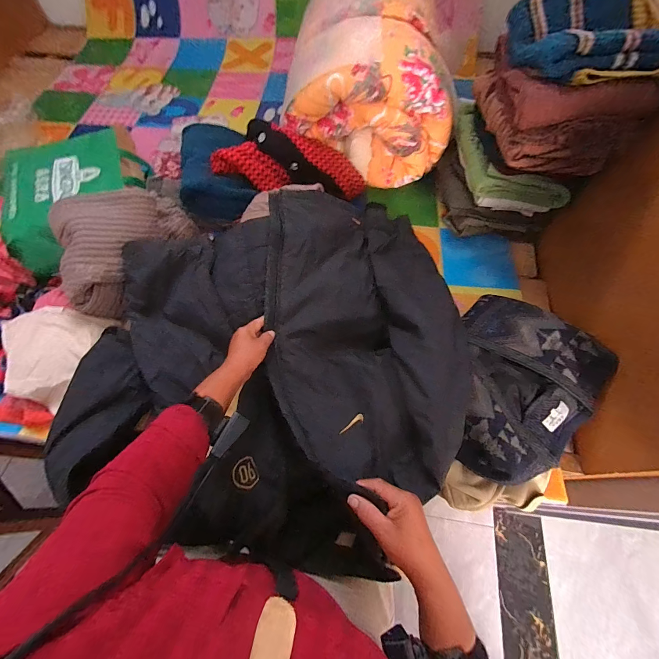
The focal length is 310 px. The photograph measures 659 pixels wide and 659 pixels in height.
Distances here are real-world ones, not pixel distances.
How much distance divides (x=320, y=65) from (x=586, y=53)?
0.539m

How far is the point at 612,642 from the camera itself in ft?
2.827

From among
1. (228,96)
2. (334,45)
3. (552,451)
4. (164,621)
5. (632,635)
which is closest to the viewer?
(164,621)

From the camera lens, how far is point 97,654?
192 millimetres

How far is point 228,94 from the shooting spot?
46.15 inches

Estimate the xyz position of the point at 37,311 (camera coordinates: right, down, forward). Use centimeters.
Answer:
(-59.5, -3.7, 63.4)

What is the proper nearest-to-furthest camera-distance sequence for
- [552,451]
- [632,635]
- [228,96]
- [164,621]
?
[164,621], [552,451], [632,635], [228,96]

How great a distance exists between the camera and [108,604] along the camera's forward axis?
0.219 meters

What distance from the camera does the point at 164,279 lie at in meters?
0.650

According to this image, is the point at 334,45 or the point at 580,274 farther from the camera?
the point at 334,45

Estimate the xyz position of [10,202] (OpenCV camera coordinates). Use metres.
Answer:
(-0.753, -0.299, 0.736)

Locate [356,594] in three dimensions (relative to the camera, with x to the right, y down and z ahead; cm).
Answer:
(4.3, 41.3, 48.5)

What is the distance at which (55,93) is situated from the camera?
1.127 m

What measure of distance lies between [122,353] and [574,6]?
1.063 meters

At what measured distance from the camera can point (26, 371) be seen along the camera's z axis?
57.1 centimetres

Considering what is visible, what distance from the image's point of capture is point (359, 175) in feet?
2.767

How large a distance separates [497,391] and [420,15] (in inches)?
38.72

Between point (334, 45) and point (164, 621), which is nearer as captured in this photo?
point (164, 621)

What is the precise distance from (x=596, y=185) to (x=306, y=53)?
774 millimetres

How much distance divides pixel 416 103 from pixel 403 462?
784 mm

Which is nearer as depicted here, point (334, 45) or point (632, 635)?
point (334, 45)

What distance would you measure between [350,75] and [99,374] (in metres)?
0.821

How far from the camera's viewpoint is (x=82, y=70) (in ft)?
4.070
